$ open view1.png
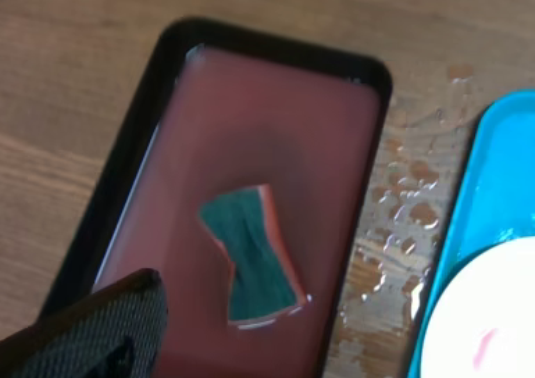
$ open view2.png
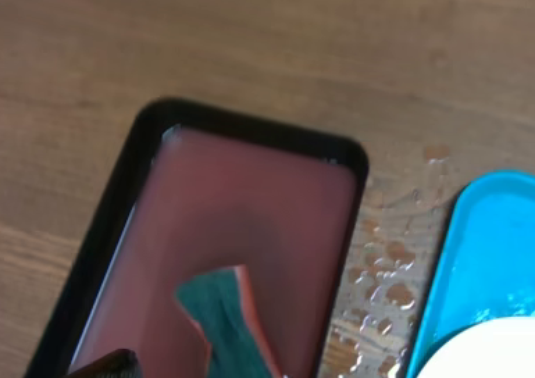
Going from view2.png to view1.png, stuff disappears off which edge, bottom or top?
top
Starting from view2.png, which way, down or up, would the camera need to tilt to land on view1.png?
down
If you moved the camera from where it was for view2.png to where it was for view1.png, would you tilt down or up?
down
